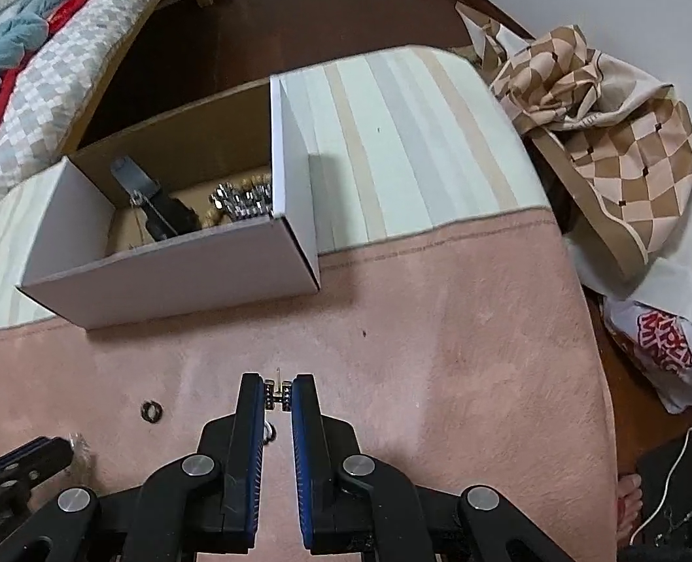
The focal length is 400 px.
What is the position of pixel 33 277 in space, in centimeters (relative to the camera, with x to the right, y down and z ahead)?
(-19.4, -0.3, 19.7)

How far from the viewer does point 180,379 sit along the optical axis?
0.21m

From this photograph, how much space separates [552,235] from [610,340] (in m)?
0.50

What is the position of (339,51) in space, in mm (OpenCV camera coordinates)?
(6, -736, 1154)

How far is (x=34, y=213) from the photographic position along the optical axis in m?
0.34

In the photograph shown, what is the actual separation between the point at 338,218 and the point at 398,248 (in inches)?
1.75

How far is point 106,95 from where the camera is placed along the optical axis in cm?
138.8

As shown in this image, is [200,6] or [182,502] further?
[200,6]

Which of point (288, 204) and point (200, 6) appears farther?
point (200, 6)

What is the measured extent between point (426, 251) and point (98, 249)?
23.9 cm

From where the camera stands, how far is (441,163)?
0.25 metres

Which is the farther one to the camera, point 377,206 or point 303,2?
point 303,2

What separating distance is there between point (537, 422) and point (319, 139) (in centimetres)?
23.6

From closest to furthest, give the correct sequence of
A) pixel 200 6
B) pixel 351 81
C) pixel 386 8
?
pixel 351 81, pixel 386 8, pixel 200 6

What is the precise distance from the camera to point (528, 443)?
166 mm

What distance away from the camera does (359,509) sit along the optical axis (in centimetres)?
6.6

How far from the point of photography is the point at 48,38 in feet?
2.23

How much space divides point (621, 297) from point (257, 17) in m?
1.68

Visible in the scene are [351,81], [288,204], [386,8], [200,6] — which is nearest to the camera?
[288,204]

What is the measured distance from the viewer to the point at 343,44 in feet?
3.85

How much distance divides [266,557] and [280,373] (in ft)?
0.32

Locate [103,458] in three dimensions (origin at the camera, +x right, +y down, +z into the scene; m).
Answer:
(-0.143, 0.110, 0.195)

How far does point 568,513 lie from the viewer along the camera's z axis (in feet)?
0.47
